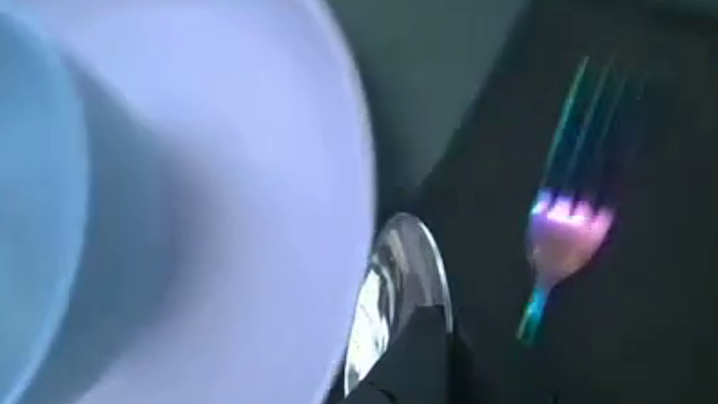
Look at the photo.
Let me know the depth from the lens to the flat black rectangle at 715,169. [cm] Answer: 16.5 centimeters
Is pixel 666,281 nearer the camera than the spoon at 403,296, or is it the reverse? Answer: the spoon at 403,296
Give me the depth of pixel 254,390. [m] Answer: 0.207 meters
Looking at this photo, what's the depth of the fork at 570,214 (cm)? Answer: 18.3 centimeters
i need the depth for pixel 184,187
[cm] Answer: 24.0 centimeters
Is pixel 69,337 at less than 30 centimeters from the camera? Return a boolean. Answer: true
